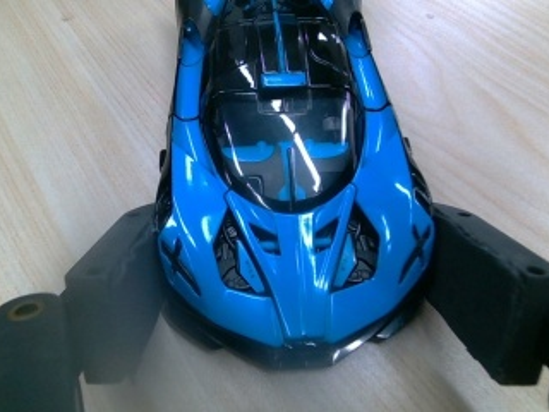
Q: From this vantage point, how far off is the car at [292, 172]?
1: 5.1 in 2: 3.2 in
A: 2
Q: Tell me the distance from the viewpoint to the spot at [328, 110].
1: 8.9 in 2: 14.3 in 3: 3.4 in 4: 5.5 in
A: 3
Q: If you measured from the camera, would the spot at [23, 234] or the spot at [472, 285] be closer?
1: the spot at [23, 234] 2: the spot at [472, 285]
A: 2
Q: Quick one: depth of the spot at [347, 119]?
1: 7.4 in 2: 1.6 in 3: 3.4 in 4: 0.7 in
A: 3
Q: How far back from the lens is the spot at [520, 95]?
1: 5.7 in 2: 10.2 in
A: 1
